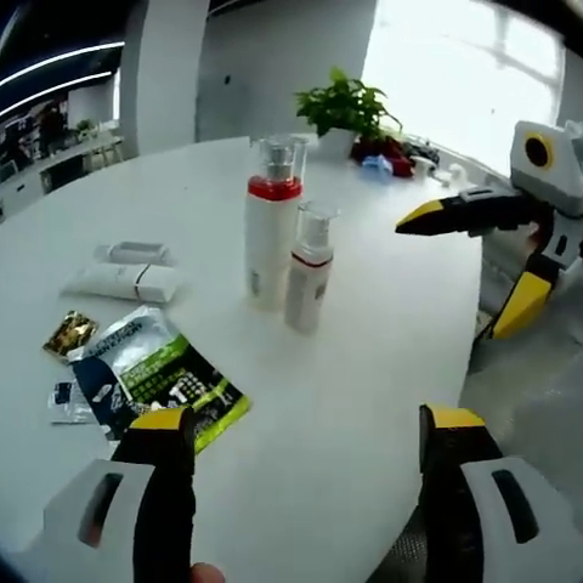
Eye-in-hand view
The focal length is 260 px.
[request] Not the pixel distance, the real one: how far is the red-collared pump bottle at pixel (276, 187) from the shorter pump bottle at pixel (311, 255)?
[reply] Around 60 mm.
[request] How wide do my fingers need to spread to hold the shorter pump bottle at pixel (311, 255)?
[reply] About 32 mm.
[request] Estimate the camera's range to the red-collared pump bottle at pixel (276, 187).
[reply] Roughly 184 mm from the viewpoint.
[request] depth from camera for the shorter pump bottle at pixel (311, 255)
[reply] Estimated at 190 mm.
